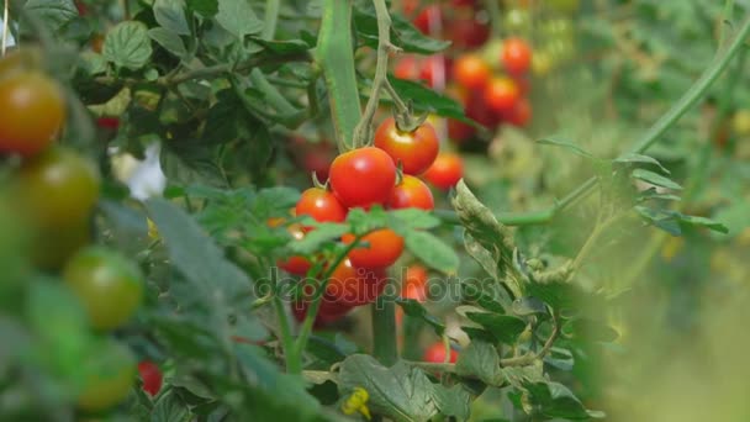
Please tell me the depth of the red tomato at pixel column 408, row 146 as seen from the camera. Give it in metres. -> approx. 0.791 m
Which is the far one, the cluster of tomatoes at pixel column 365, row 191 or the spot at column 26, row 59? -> the cluster of tomatoes at pixel column 365, row 191
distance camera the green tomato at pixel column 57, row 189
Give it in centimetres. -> approx. 53.4 cm
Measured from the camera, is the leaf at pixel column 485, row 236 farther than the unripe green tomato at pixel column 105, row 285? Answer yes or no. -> yes
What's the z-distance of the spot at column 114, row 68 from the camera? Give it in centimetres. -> approx. 82.7 cm
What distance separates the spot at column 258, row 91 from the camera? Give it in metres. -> approx. 0.822 m
